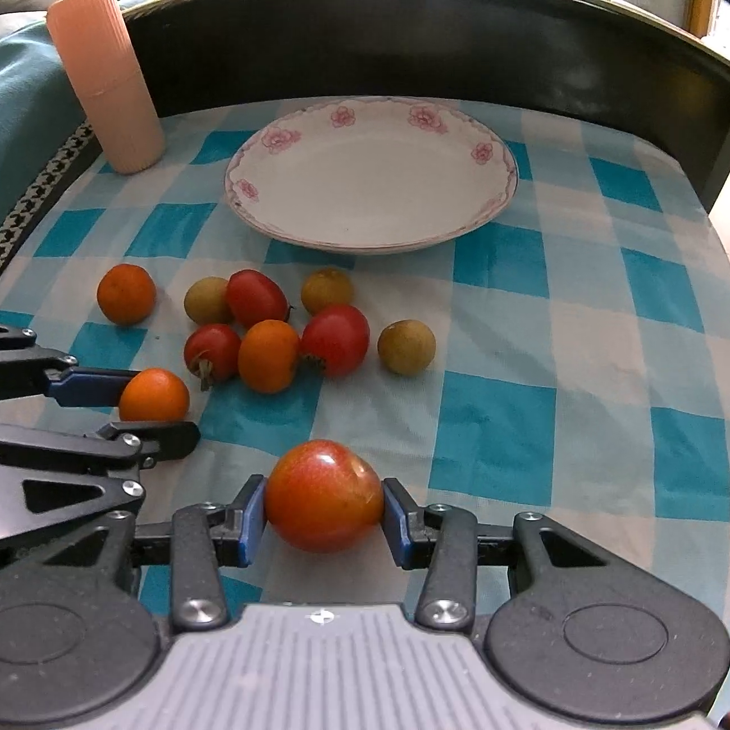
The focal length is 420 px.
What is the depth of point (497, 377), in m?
0.184
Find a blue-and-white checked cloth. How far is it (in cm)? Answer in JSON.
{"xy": [594, 388], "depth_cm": 17.1}
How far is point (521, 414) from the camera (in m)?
0.173
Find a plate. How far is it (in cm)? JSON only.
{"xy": [370, 173], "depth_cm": 25.5}
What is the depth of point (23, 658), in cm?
3.7
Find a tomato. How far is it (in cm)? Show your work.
Location: (323, 503)
Opposite edges: (281, 458), (363, 537)
Size in the image = sqrt((363 - 281)^2 + (537 - 458)^2) = 114 px
Actual size ≈ 3.6 cm
Depth = focal length * actual size / size in the image = 420 * 3.6 / 114 = 13.3 cm
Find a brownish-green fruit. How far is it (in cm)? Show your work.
Location: (407, 346)
Opposite edges: (377, 348), (435, 348)
Size in the image = 435 - 377 = 58 px
Actual size ≈ 2.6 cm
Depth = focal length * actual size / size in the image = 420 * 2.6 / 58 = 18.8 cm
